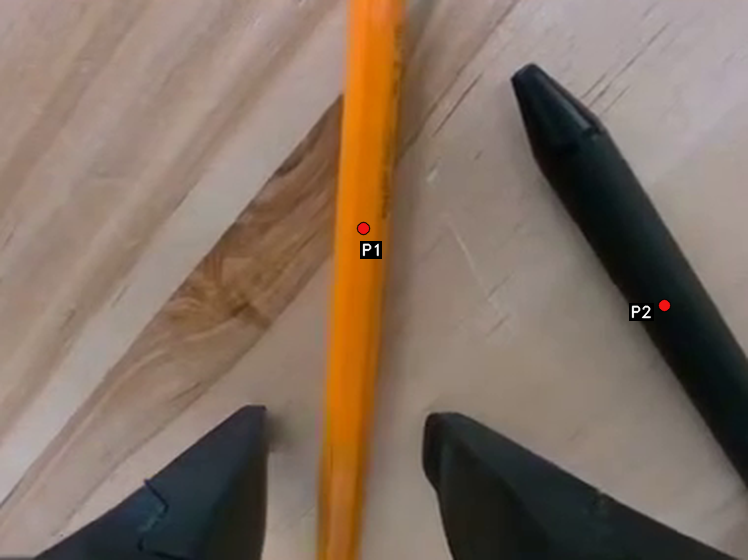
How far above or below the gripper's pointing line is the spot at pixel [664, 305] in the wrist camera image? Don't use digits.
Up three centimetres
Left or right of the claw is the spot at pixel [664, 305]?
Right
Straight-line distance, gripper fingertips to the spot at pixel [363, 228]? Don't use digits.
Four centimetres
